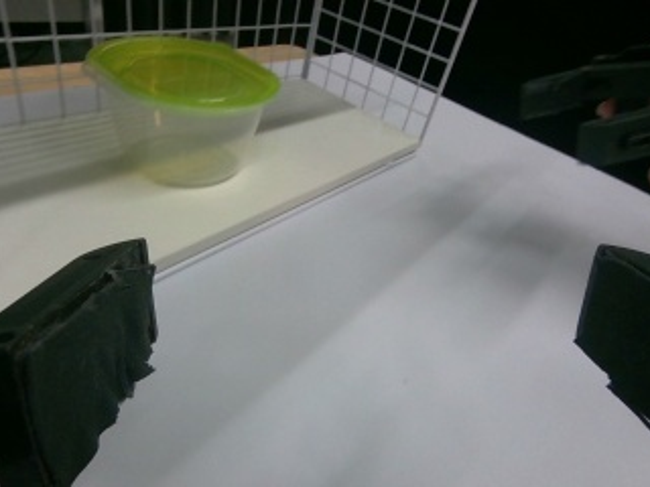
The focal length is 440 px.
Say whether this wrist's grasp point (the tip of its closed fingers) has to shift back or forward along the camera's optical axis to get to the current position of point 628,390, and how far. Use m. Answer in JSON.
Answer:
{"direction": "back", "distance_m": 0.034}

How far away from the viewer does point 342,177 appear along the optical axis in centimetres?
33.6

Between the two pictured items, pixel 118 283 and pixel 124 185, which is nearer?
pixel 118 283

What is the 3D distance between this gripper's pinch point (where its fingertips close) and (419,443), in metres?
0.12

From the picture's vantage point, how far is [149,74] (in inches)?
10.43

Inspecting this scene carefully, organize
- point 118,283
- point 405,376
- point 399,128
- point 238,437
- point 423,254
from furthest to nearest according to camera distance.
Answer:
point 399,128 → point 423,254 → point 405,376 → point 238,437 → point 118,283

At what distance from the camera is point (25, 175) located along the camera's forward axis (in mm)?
247

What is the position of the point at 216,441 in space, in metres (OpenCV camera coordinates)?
(-0.043, 0.078, 0.174)

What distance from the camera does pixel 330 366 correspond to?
215mm

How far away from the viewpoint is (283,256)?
0.881 feet

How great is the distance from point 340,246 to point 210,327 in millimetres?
107

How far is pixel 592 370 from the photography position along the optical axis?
25.5cm

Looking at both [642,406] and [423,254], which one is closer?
[642,406]

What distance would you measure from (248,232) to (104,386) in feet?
0.67

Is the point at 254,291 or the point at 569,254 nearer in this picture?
the point at 254,291

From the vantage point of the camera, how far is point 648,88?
0.916 ft

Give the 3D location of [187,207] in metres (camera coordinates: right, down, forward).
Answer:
(-0.081, -0.021, 0.261)

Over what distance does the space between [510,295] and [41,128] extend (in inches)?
12.94

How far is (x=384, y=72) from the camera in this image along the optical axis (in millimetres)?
619

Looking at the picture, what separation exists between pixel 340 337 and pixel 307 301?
2.8 centimetres

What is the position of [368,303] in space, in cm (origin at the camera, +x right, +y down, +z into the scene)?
(2.5, 3.5, 25.5)

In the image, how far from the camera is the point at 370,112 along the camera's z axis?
48.0cm

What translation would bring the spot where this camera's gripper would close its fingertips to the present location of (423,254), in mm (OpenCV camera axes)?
(59, 0, 192)

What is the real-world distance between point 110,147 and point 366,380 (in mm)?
221

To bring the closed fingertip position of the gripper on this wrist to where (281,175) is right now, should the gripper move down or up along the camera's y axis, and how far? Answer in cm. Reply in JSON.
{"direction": "up", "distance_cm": 5.6}

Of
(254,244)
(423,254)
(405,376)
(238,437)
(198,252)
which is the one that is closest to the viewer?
(238,437)
